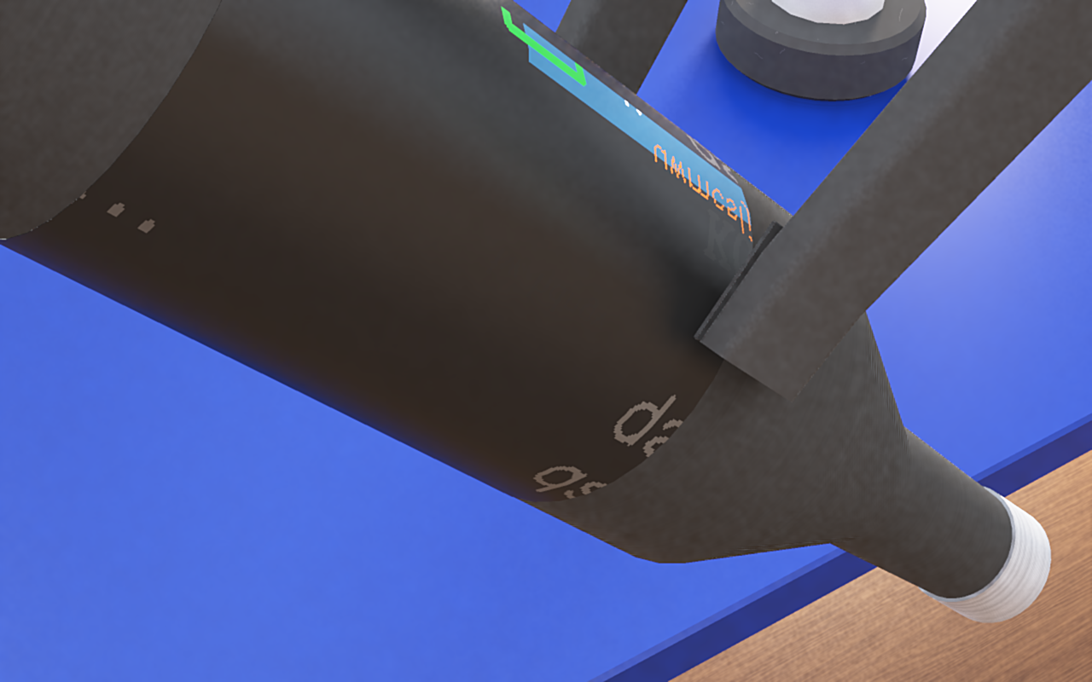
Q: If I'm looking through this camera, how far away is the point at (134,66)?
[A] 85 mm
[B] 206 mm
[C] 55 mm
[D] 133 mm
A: B
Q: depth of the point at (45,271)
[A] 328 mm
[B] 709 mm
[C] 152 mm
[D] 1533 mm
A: B
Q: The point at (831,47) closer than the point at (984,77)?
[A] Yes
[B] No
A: B
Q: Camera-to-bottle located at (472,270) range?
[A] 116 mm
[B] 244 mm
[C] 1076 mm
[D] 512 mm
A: B
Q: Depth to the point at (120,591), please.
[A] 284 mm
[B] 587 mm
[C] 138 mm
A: B
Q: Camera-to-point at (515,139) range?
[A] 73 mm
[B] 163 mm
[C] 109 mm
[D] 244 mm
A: D
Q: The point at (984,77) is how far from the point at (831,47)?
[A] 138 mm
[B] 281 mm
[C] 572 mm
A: C
